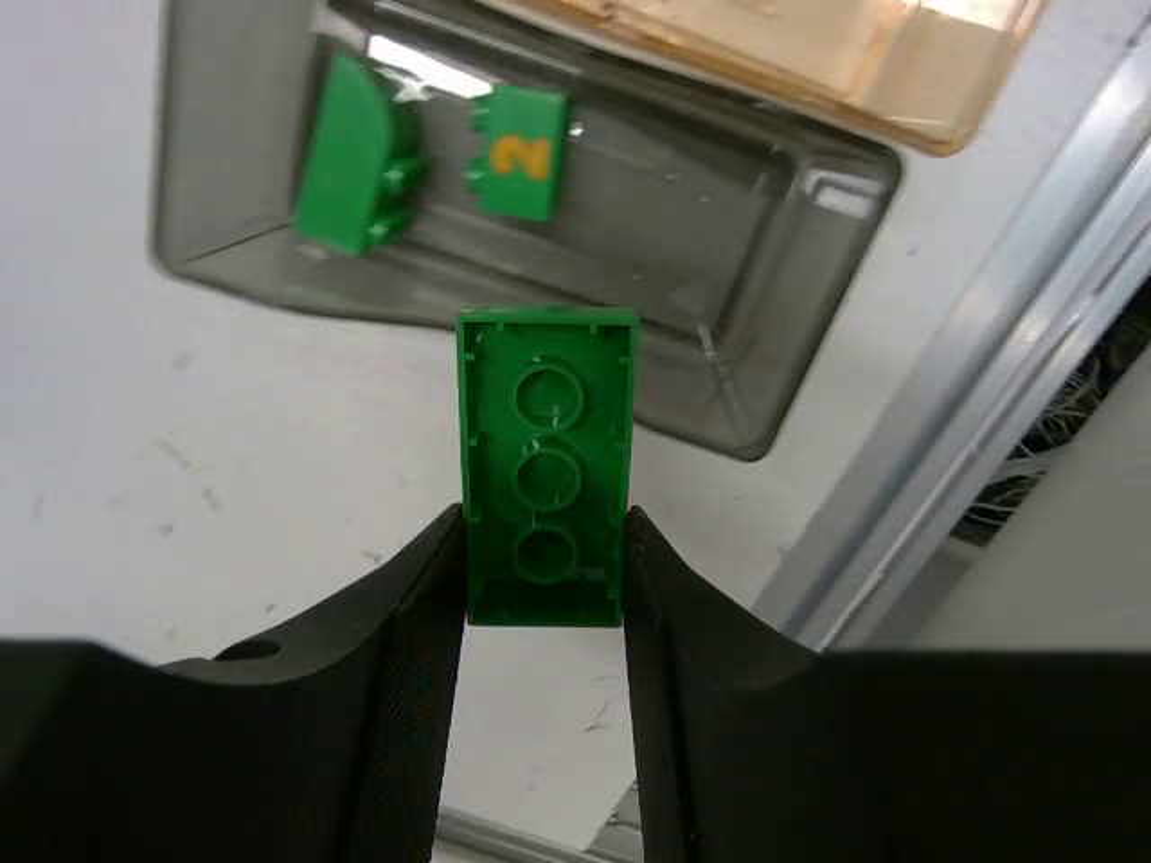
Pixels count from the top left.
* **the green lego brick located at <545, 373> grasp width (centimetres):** 3
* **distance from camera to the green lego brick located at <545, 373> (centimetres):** 13
